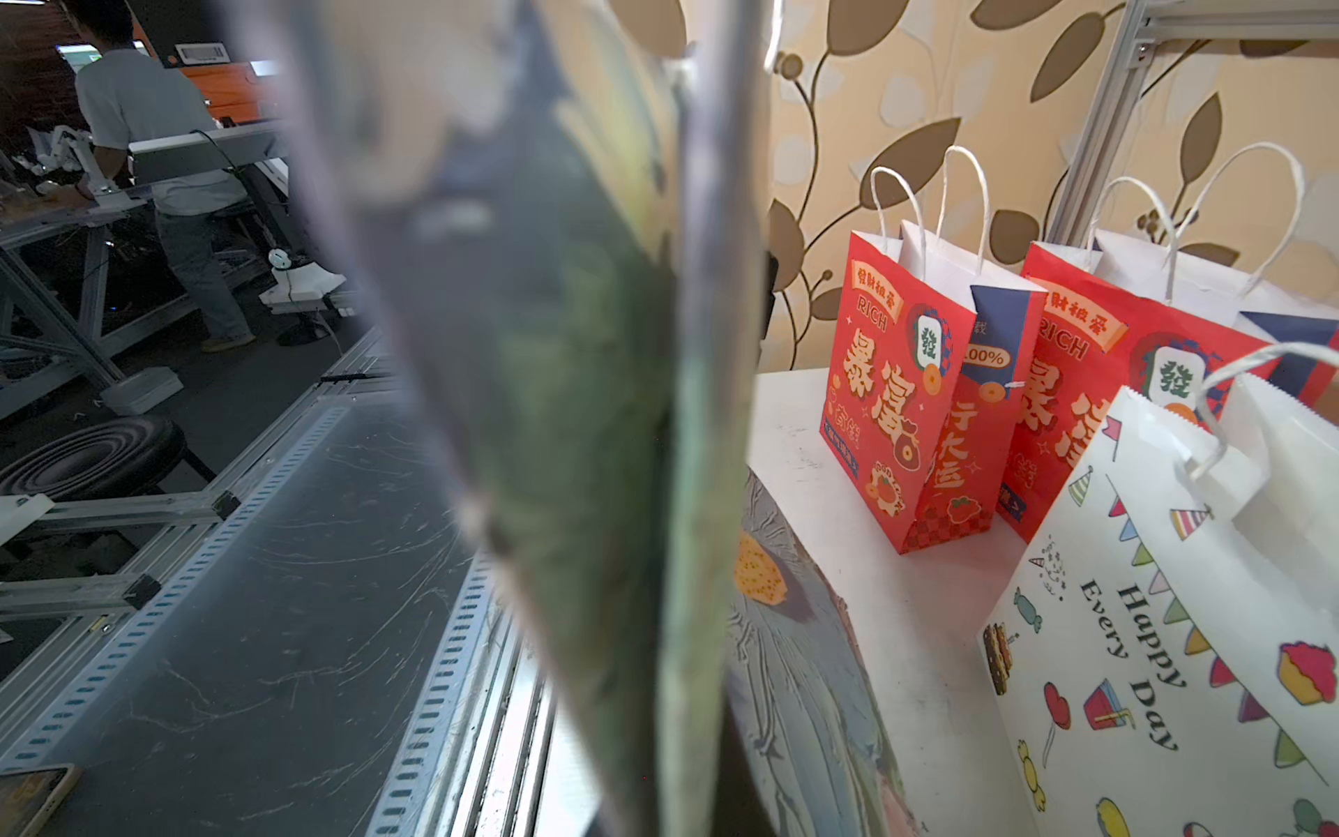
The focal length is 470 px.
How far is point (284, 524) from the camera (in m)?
0.630
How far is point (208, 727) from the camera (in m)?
0.436
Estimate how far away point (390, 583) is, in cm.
53.9
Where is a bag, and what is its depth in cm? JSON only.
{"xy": [936, 326], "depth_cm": 39.8}
